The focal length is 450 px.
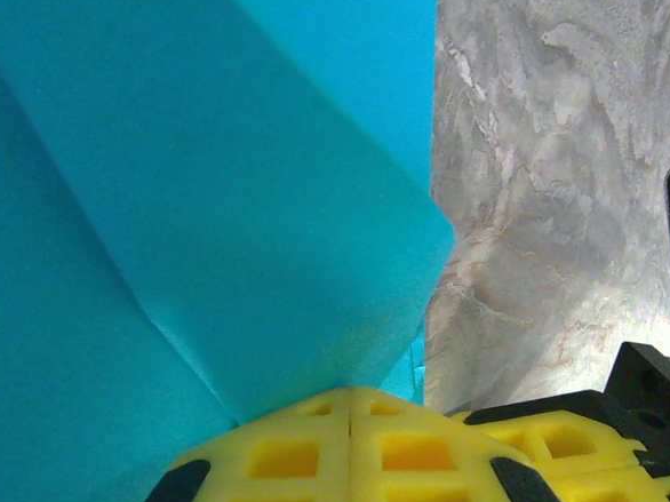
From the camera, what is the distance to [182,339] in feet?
0.214

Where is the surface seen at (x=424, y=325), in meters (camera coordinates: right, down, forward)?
(0.022, 0.018, 0.108)

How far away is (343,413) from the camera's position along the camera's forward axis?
78 millimetres

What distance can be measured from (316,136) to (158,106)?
0.024m

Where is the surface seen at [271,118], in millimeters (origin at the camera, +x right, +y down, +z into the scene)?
(-9, -19, 64)

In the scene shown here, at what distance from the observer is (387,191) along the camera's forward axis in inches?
3.33

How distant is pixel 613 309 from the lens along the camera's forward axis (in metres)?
0.210

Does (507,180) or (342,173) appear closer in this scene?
(342,173)

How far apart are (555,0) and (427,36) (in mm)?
53

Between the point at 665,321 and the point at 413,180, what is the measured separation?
0.989 ft

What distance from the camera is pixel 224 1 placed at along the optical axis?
0.055m

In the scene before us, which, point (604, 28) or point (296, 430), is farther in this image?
point (604, 28)

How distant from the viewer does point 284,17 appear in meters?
0.062

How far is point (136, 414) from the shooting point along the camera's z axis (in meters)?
0.063

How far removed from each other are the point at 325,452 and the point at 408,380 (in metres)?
0.044

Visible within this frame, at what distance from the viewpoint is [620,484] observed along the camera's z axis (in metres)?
0.090

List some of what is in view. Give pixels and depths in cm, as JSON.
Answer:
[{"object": "paper", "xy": [197, 197], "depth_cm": 6.0}]
